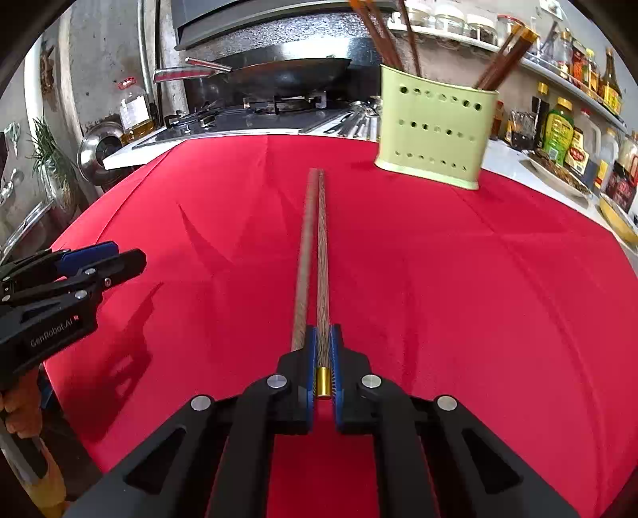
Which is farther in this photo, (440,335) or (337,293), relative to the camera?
(337,293)

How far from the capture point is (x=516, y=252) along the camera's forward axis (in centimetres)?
17.9

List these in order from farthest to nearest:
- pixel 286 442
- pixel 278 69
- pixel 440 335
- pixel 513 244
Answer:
pixel 278 69, pixel 513 244, pixel 440 335, pixel 286 442

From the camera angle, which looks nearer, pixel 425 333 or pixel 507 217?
pixel 425 333

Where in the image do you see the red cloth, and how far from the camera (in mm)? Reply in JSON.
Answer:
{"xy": [439, 279], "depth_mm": 161}

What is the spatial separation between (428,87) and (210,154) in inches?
13.94

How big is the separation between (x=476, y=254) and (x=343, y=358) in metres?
0.156

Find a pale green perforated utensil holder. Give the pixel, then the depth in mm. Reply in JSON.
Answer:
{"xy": [435, 136], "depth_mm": 230}

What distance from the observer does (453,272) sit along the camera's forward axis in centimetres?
16.5

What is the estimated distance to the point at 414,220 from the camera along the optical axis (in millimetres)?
209

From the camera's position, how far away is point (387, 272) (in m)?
0.167

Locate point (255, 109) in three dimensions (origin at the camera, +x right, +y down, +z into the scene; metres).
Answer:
(-0.187, -0.460, 0.565)

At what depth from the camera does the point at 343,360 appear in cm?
9.2

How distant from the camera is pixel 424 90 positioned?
195 mm

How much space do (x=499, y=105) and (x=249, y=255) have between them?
2.464 ft

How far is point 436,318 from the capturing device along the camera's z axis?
0.458ft

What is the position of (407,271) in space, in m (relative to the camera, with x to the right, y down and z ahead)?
(0.060, 0.000, 0.167)

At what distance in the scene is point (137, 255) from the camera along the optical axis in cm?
13.1

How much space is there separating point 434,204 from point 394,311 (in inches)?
5.72
